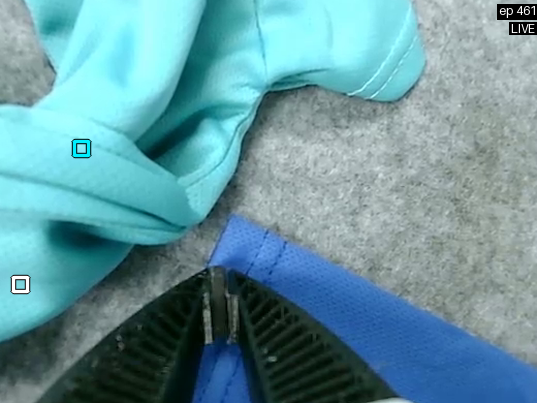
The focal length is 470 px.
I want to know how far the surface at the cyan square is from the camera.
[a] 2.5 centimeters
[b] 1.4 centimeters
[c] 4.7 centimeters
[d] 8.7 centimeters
[d] 8.7 centimeters
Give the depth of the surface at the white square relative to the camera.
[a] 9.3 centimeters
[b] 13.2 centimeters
[a] 9.3 centimeters
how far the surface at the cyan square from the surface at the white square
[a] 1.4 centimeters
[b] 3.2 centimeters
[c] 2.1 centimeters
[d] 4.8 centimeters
[b] 3.2 centimeters
